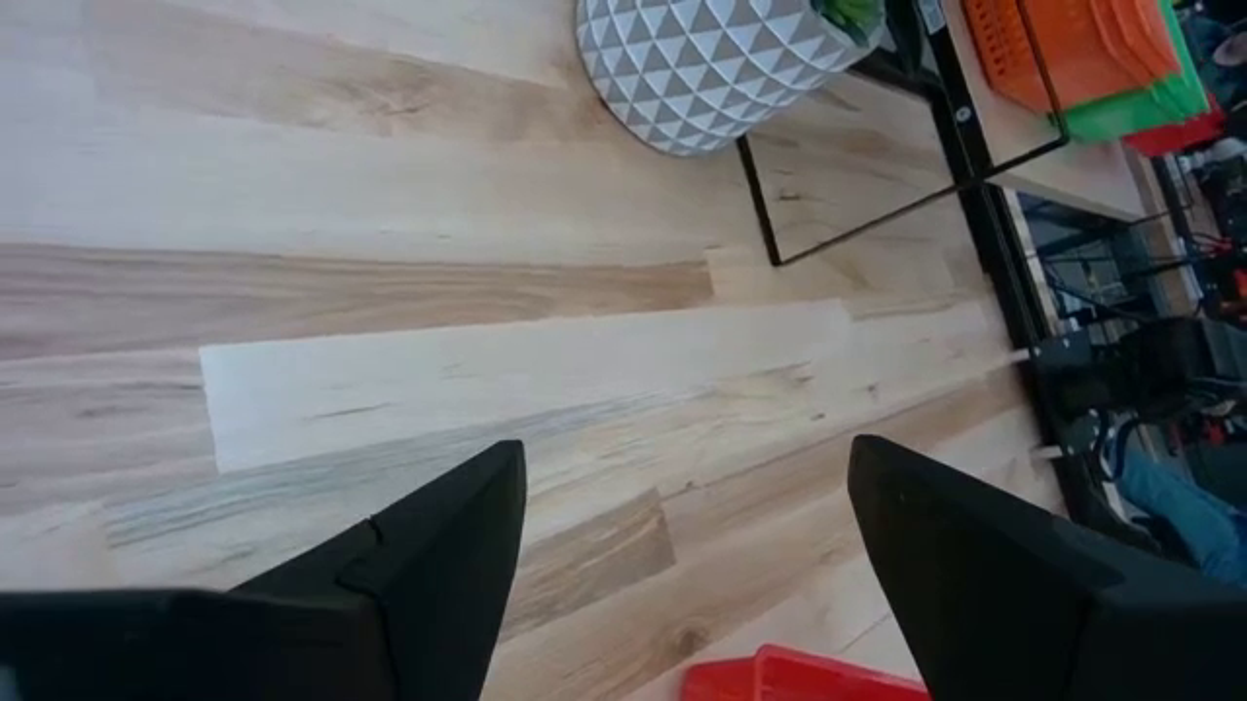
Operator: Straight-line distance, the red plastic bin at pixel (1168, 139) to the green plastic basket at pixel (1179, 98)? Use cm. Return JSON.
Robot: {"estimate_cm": 11.0}
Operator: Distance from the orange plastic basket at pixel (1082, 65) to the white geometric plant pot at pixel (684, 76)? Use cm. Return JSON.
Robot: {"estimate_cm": 21.9}
